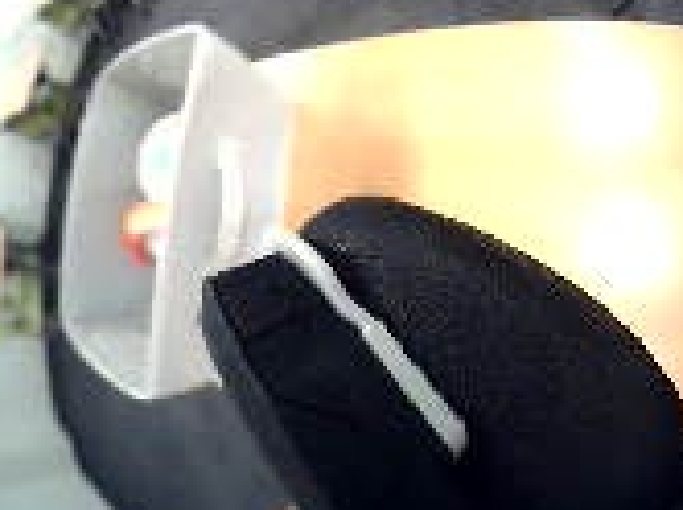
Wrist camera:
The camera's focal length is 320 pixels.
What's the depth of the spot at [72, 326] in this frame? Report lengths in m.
0.302 m

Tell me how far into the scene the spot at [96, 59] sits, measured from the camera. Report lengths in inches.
76.6 in

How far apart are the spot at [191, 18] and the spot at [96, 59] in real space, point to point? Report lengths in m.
1.320 m

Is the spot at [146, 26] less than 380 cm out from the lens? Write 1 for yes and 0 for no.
1

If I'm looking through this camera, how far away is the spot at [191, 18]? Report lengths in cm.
149.6 cm

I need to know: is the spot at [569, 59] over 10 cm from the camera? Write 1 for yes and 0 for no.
1

